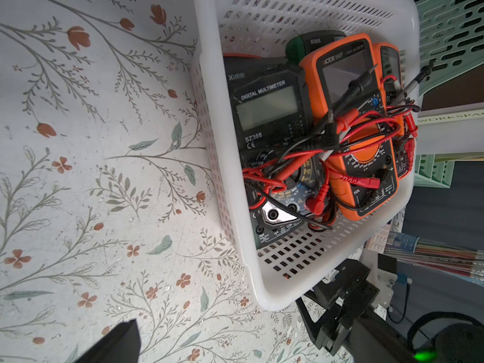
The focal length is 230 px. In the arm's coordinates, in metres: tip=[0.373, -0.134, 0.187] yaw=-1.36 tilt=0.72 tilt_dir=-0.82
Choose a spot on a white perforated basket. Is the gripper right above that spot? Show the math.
White perforated basket: pixel (390, 23)
Spot straight below the gripper: (140, 240)
Offset right in the picture ~ 0.278 m
Offset up in the picture ~ 0.233 m
Picture right, in the arm's axes = (cos(yaw), sin(yaw)) = (cos(-1.36), sin(-1.36)) = (0.209, -0.978)
Picture up, in the arm's axes = (-sin(yaw), cos(yaw)) = (0.978, 0.209)
Move = offset right * picture right + offset up * picture up = 0.278 * (0.209, -0.978) + 0.233 * (0.978, 0.209) = (0.286, -0.223) m
New position = tip + move = (0.373, -0.134) + (0.286, -0.223) = (0.659, -0.357) m
Distance to move = sqrt(0.286**2 + (-0.223)**2) = 0.363 m
Lined up (within 0.02 m)? 0.363 >= 0.02, so no
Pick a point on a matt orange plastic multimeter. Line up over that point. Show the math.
Matt orange plastic multimeter: pixel (343, 60)
Spot straight below the gripper: (140, 240)
Offset right in the picture ~ 0.169 m
Offset up in the picture ~ 0.164 m
Picture right, in the arm's axes = (cos(yaw), sin(yaw)) = (cos(-1.36), sin(-1.36)) = (0.209, -0.978)
Picture up, in the arm's axes = (-sin(yaw), cos(yaw)) = (0.978, 0.209)
Move = offset right * picture right + offset up * picture up = 0.169 * (0.209, -0.978) + 0.164 * (0.978, 0.209) = (0.196, -0.131) m
New position = tip + move = (0.373, -0.134) + (0.196, -0.131) = (0.569, -0.265) m
Distance to move = sqrt(0.196**2 + (-0.131)**2) = 0.236 m
Lined up before the move (within 0.02 m)? 0.236 >= 0.02, so no
